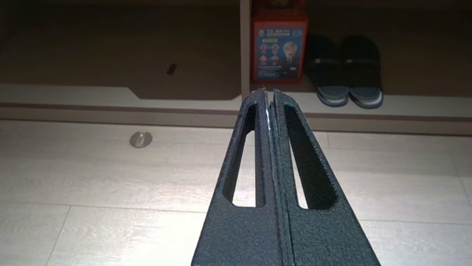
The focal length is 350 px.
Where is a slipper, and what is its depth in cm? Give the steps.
Pixel: (360, 51)
Opposite edges: (344, 73), (380, 70)
Apparent size = √((380 - 344)² + (73 - 70)²) = 36 px
Physical size ≈ 10.0 cm
Distance = focal length × physical size / apparent size = 350 × 10.0 / 36 = 97.2 cm
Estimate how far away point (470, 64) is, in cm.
101.0
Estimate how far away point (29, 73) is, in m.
1.029
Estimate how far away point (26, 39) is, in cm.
113.2
